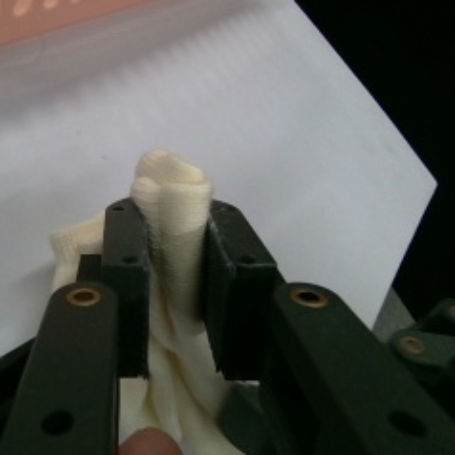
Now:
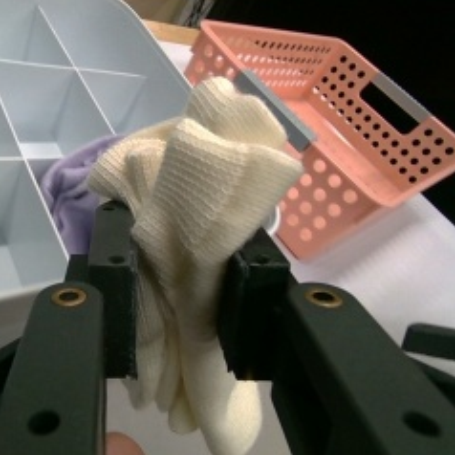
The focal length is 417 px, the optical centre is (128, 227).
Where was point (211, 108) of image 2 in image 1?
moved
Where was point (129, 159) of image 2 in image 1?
moved
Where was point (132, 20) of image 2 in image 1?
out of view
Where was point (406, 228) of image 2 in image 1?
[234, 17]
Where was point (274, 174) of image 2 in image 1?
moved
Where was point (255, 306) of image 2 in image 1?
on the gripper
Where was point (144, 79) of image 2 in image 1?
out of view
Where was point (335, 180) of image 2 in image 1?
out of view
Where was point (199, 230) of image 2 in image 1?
moved
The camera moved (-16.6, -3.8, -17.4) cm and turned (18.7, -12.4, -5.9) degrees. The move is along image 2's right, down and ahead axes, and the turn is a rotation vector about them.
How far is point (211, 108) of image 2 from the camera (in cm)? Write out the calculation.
Match in image 1: it moved, so can't triangulate
Depth ≈ 8.9 cm
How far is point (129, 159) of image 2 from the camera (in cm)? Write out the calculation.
Match in image 1: it moved, so can't triangulate
Depth ≈ 9.9 cm
